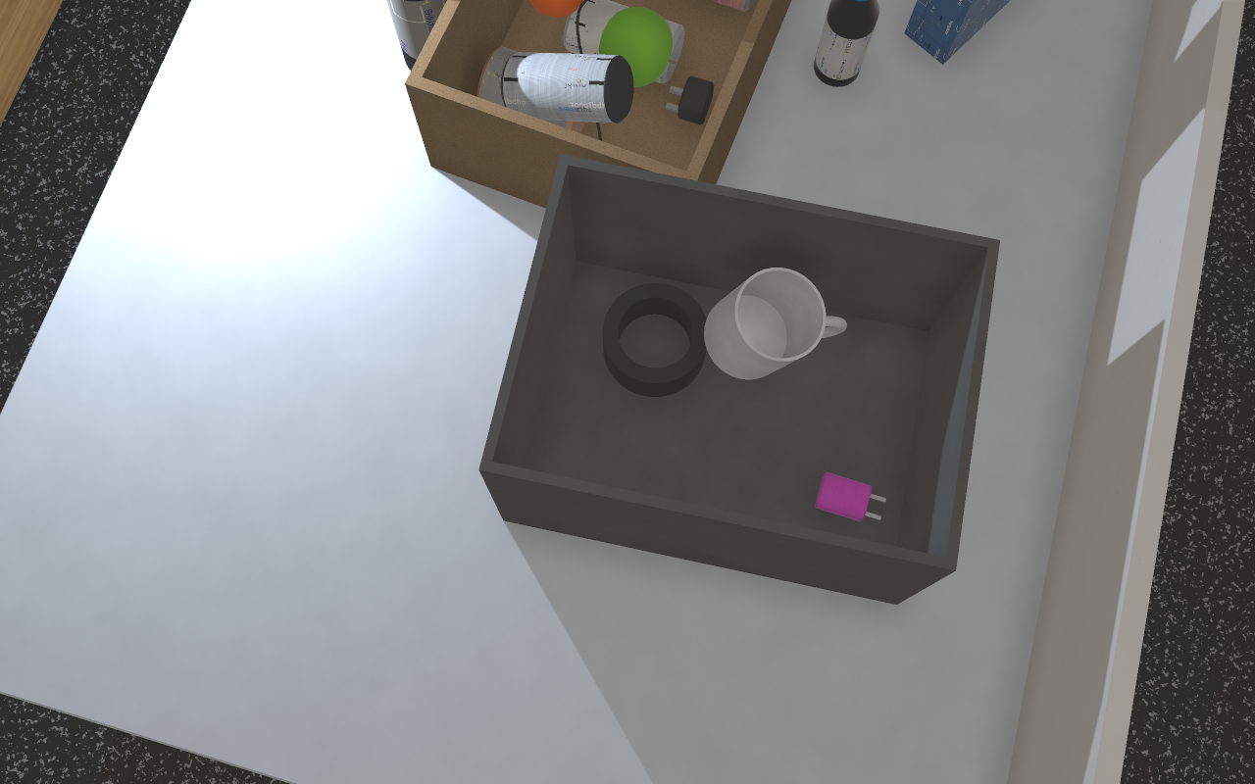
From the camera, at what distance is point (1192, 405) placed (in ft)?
7.151

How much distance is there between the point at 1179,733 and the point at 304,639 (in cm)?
152.7

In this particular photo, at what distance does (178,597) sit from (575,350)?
0.465 metres

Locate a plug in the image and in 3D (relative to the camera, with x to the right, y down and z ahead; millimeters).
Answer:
[845, 497], at (216, 104, 1193)

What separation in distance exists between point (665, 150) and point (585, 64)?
18.0 centimetres

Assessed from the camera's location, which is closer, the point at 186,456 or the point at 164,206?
the point at 186,456

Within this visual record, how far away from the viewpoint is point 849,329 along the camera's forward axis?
1.273m

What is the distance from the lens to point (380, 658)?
1.173 m

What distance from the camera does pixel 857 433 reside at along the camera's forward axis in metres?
1.239

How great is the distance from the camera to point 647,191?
3.619ft

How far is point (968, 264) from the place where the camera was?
110.4cm

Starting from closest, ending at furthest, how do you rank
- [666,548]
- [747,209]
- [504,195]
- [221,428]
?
[747,209] < [666,548] < [221,428] < [504,195]

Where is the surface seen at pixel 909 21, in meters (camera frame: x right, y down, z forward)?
(0.318, -0.418, 1.358)

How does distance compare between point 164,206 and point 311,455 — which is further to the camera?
point 164,206

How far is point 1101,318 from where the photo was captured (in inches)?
49.29

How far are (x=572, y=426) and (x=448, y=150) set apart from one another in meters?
0.321

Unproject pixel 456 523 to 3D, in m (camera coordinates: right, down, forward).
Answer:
(-0.172, 0.133, 1.212)

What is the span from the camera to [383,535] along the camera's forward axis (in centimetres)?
120.8
